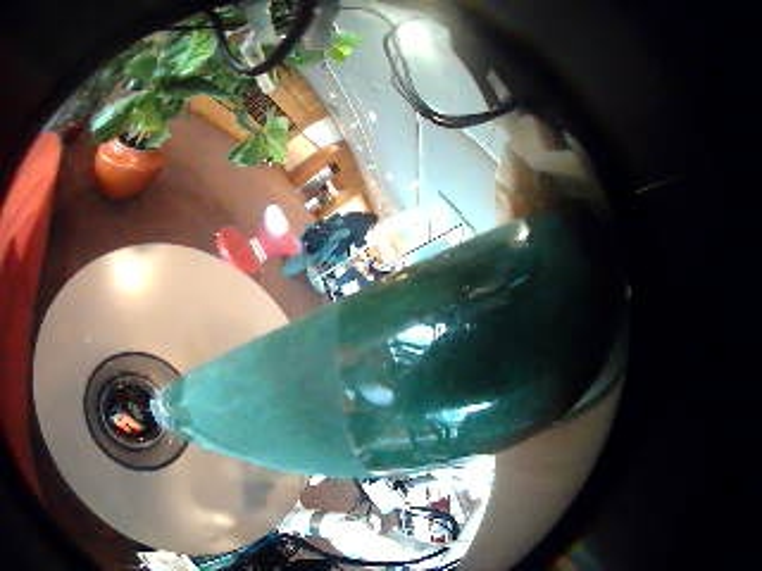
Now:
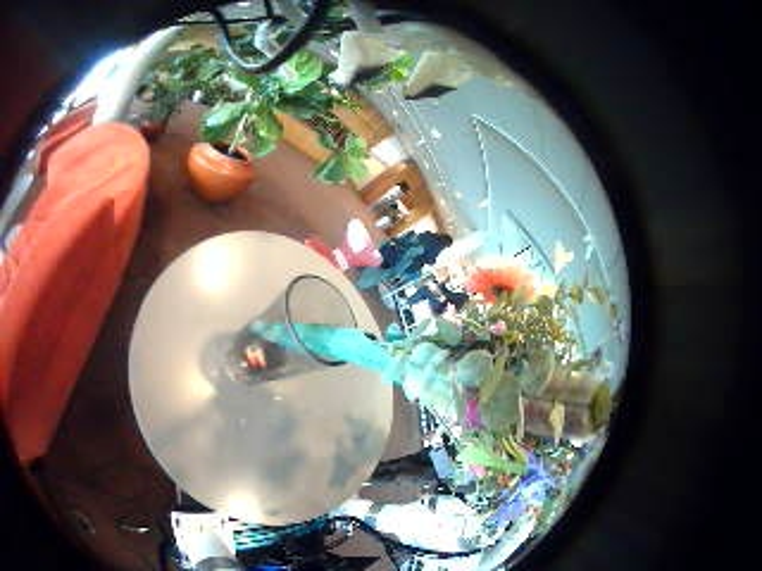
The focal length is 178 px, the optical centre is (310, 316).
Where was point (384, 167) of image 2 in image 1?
[315, 149]
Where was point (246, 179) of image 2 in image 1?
[154, 170]
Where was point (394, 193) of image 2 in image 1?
[324, 175]
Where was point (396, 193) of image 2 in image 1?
[326, 175]
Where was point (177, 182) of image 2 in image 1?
[83, 183]
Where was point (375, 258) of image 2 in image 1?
[295, 245]
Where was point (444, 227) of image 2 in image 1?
[373, 207]
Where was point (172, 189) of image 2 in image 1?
[78, 190]
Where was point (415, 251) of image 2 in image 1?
[341, 233]
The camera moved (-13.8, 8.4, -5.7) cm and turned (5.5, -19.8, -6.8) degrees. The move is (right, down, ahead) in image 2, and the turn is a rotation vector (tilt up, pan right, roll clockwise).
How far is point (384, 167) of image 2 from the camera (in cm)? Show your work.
In image 1: (315, 149)
Lens distortion: too large to triangulate
Depth by eye ≈ 492.6 cm
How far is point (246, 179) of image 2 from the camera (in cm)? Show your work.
In image 1: (154, 170)
Lens distortion: too large to triangulate
Depth by eye ≈ 122.5 cm
